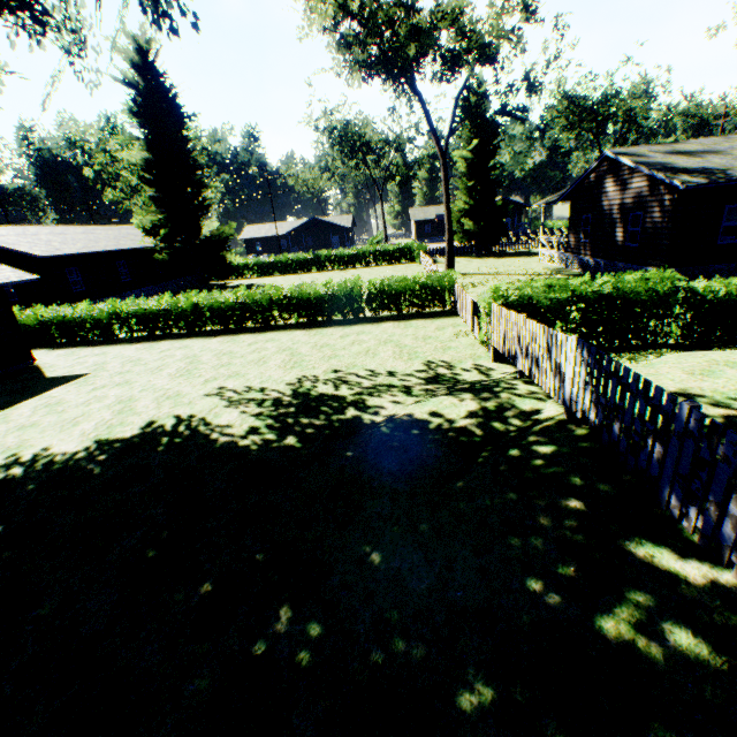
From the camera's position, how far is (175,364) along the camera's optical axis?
560 inches

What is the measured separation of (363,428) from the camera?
8227 mm

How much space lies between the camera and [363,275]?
113ft

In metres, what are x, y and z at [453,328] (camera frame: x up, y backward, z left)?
(1.62, -15.03, -3.45)

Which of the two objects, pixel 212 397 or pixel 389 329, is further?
pixel 389 329

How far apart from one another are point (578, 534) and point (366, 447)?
12.3 ft

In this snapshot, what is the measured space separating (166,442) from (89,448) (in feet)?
6.19

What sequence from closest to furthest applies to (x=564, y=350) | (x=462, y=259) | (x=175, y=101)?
(x=564, y=350) < (x=175, y=101) < (x=462, y=259)

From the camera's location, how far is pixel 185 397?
11.0 metres

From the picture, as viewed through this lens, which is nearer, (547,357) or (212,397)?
(547,357)

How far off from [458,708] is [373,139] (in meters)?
58.5

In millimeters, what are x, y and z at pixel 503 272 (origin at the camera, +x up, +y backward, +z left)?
(7261, -27828, -10218)

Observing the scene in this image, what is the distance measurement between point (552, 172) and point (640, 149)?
6629 centimetres

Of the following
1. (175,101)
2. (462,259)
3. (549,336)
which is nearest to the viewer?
(549,336)

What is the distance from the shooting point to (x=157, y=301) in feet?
60.6

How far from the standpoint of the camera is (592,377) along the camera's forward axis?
531 centimetres

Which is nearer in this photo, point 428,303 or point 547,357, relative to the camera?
point 547,357

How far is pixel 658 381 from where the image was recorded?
700 cm

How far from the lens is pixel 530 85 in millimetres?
24938

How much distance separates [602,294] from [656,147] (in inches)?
595

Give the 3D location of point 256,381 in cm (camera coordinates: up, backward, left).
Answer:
(-42, -1166, 355)

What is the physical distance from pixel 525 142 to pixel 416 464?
92215 millimetres

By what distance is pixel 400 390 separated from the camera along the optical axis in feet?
32.7
